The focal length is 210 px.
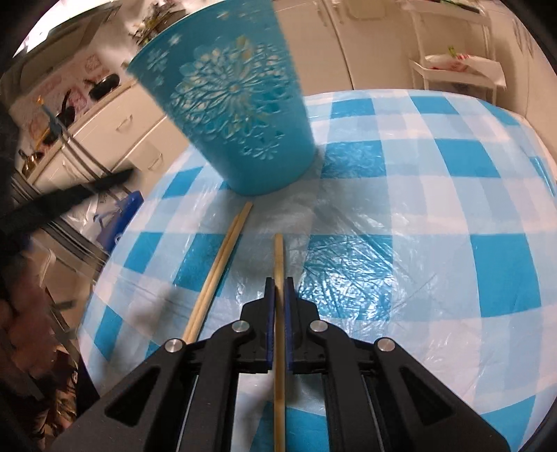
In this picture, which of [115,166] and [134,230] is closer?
[134,230]

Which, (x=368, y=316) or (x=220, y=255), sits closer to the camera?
(x=368, y=316)

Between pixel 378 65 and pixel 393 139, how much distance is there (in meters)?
0.867

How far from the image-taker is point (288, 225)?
160mm

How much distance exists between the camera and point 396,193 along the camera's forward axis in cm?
13.8

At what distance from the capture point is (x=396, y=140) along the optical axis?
16.8 centimetres

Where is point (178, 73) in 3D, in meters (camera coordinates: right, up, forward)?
(-0.061, 0.096, 0.091)

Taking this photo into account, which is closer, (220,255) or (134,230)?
(220,255)

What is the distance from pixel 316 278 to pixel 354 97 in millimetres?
263

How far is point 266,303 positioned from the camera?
9.8 cm

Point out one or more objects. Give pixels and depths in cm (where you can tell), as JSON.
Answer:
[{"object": "white rack", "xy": [452, 76]}, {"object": "basket", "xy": [237, 115], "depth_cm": 12.5}]

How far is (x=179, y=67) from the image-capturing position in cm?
8.7

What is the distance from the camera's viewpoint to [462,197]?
112 millimetres

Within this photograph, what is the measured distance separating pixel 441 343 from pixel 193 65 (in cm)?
20.4

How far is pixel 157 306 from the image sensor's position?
0.158 metres

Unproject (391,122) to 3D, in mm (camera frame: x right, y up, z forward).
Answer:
(121, 120, 187)

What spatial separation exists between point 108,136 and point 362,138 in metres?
1.240

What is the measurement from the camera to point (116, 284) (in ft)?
0.652
